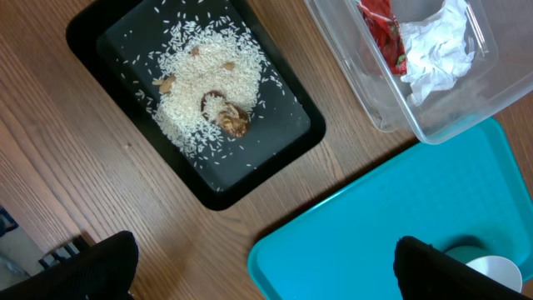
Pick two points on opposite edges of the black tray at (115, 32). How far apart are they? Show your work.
Real size ≈ 19.9 cm
Opposite edges: (139, 128), (261, 25)
Apparent size = √((261 - 139)² + (128 - 25)²) = 160 px
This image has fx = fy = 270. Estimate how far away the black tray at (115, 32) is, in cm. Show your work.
Distance = focal length · real size / apparent size = 270 · 19.9 / 160 = 33.6 cm
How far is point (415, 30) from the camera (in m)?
0.323
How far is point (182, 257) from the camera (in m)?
0.394
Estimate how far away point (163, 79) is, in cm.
33.6
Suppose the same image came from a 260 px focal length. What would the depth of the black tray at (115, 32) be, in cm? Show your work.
Distance = focal length · real size / apparent size = 260 · 19.9 / 160 = 32.3 cm
